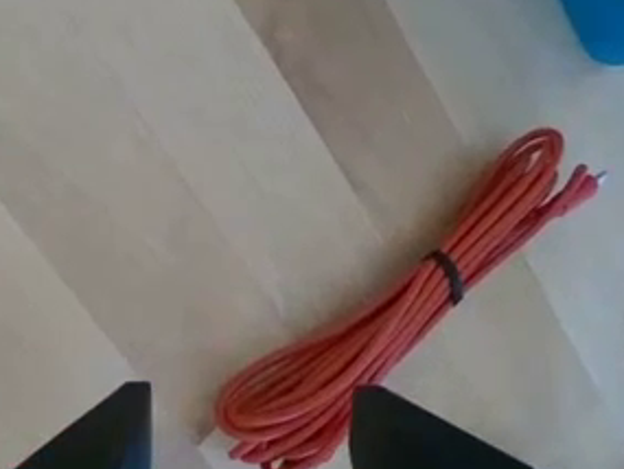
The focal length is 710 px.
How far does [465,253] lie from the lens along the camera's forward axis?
0.248 metres

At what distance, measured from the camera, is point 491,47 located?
0.273m

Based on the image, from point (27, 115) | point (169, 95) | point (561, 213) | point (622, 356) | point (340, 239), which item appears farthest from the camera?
point (622, 356)

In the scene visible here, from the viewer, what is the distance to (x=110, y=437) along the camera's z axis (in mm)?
79

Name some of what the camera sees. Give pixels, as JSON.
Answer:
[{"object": "red cable", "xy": [403, 318]}]

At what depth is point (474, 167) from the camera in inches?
10.61

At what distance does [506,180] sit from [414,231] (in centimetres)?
3.6

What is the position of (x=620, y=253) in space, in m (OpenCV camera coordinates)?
(0.122, 0.008, 0.310)

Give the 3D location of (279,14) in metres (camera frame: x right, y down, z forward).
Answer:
(-0.011, -0.068, 0.228)

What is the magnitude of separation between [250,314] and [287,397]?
1.12 inches

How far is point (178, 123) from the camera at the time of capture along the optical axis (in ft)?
0.689

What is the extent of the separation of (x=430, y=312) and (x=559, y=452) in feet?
0.334

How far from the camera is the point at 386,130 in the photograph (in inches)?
9.81

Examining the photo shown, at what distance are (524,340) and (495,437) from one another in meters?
0.038

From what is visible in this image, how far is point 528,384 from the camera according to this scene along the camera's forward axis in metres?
0.285

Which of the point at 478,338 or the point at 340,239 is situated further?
the point at 478,338

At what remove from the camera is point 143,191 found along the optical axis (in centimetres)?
20.4
